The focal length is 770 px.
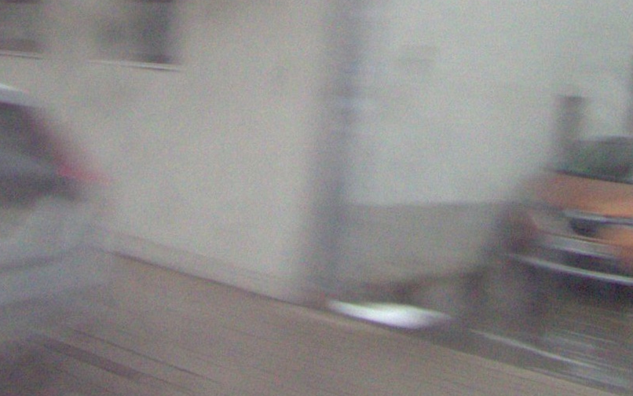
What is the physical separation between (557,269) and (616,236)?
64 cm

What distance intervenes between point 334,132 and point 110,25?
8.37 ft

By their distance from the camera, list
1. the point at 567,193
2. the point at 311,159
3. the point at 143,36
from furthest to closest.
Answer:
the point at 567,193
the point at 143,36
the point at 311,159

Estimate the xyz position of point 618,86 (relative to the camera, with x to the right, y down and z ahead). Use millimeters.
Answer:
(4472, -1611, 11518)

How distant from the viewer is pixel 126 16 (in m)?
7.02

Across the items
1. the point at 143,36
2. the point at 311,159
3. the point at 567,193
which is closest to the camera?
the point at 311,159

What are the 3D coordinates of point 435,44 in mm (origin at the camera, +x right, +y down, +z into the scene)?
(1102, -1378, 7148)

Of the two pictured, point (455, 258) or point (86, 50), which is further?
point (455, 258)

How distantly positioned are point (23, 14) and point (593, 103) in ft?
24.7

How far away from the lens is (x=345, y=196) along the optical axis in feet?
20.5

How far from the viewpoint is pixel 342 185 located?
245 inches

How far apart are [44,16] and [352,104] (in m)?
3.27

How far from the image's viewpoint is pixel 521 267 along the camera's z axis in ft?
27.2

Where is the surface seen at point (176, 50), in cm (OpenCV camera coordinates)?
(-121, -122, 653)

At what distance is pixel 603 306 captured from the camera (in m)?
7.45

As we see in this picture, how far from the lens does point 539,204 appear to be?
8.45 meters

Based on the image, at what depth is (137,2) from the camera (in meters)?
6.89

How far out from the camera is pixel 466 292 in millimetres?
7836

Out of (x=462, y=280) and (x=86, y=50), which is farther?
(x=462, y=280)

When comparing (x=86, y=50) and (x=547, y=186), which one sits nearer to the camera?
(x=86, y=50)

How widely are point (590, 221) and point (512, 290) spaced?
38.8 inches

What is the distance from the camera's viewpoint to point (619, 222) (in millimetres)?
7268

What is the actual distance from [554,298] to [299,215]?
2.94 metres
